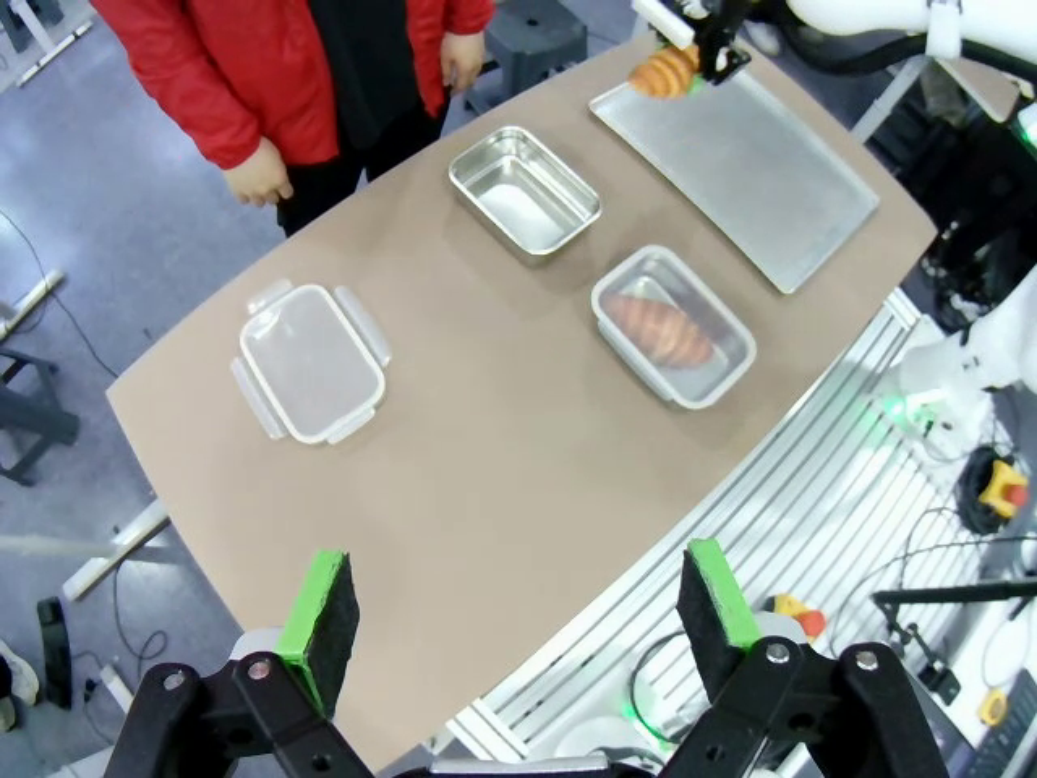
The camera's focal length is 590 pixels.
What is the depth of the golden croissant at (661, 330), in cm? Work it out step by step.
Actual size ≈ 12.3 cm
Edges: (626, 295), (696, 365)
Size in the image = √((696 − 626)² + (365 − 295)²) = 99 px
Depth = focal length × actual size ÷ size in the image = 590 × 12.3 ÷ 99 = 73.3 cm
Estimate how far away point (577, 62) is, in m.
1.559
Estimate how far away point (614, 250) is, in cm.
74.9
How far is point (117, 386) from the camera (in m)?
0.659
